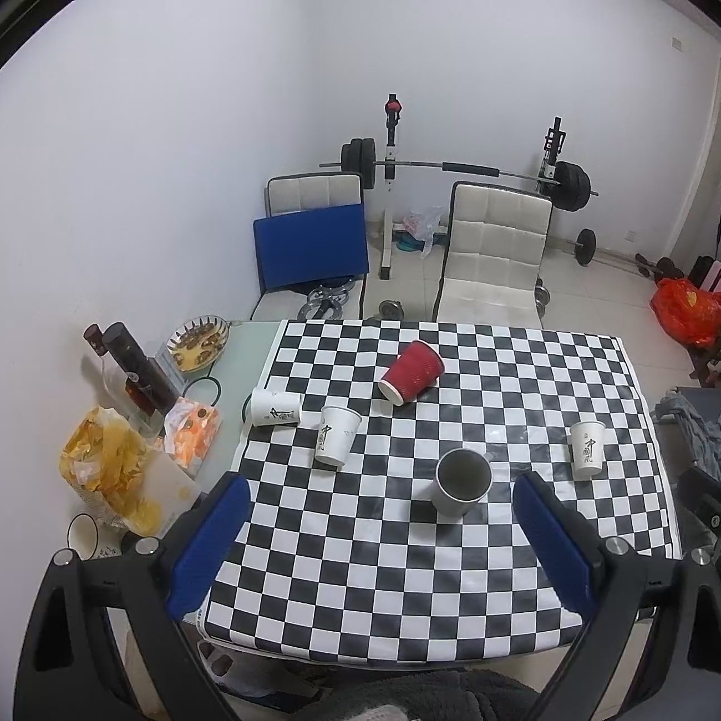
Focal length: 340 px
Would turning the camera to the right make the snack dish located at column 198, row 343 drift toward the edge of the frame? Yes
If the gripper were lined up over the white paper cup located at column 274, row 408 but meant to reach the red paper cup located at column 412, row 372, which way should it shift in the image, right or left? Right
Would moving the grey mug leftward in the camera view bring it horizontally closer to the white paper cup located at column 274, row 408? Yes
To keep a napkin apart from the snack dish located at column 198, row 343, which side of the photo, left or right, should it be placed on? Right
